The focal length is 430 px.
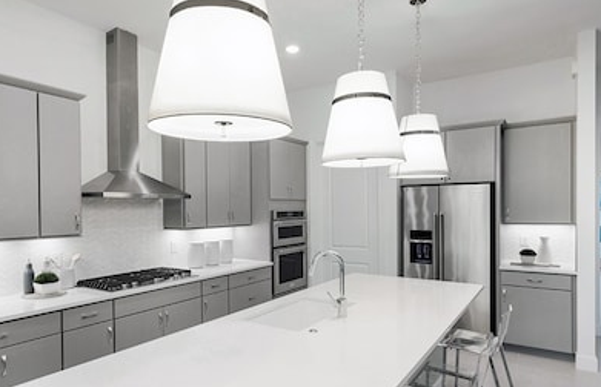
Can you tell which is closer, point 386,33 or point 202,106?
point 202,106

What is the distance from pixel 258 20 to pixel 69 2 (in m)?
2.80

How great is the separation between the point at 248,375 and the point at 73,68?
10.4 feet

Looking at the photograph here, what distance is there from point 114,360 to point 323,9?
298 cm

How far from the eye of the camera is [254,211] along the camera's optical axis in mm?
4985

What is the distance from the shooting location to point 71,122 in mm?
3195

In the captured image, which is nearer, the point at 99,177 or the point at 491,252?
the point at 99,177

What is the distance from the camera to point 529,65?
194 inches

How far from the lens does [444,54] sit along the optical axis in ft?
14.9

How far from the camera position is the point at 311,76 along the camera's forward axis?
5231mm

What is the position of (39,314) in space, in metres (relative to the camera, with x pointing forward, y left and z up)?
(2.56, 1.63, -0.75)

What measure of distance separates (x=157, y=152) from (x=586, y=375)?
14.5ft

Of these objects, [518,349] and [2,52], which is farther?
[518,349]

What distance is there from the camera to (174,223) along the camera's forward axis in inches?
163

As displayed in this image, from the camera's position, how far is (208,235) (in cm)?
471

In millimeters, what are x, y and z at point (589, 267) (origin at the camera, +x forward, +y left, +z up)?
(3857, -2545, -675)

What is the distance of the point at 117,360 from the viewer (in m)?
1.65

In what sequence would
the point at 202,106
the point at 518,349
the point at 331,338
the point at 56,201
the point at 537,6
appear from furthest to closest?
the point at 518,349, the point at 537,6, the point at 56,201, the point at 331,338, the point at 202,106

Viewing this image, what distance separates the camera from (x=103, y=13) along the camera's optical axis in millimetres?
3533

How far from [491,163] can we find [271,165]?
2347 mm

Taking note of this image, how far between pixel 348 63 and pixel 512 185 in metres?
2.17

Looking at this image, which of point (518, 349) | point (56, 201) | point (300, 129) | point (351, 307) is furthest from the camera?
point (300, 129)

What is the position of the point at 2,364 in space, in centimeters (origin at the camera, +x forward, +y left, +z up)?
(235, 174, -100)
